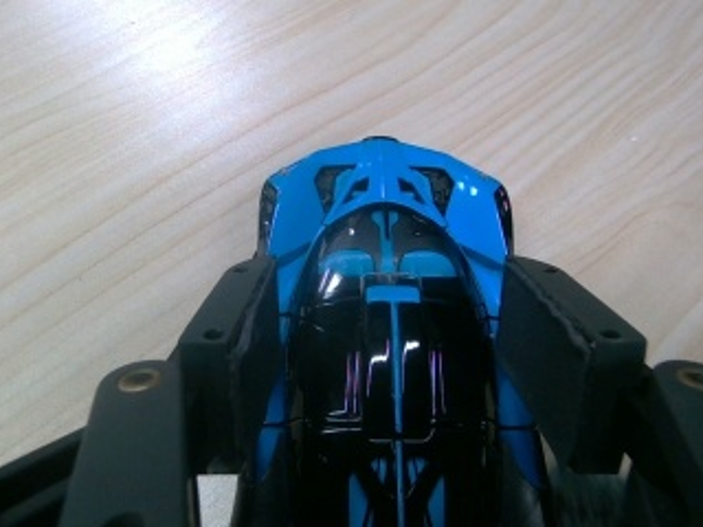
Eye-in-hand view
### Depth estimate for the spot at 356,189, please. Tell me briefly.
The spot at 356,189 sits about 11.7 cm away.

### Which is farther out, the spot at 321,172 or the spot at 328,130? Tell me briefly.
Farther: the spot at 328,130

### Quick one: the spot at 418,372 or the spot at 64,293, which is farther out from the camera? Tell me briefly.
Looks like the spot at 64,293.

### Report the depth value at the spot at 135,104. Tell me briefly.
Roughly 17.3 cm.

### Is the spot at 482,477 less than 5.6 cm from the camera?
Nope.

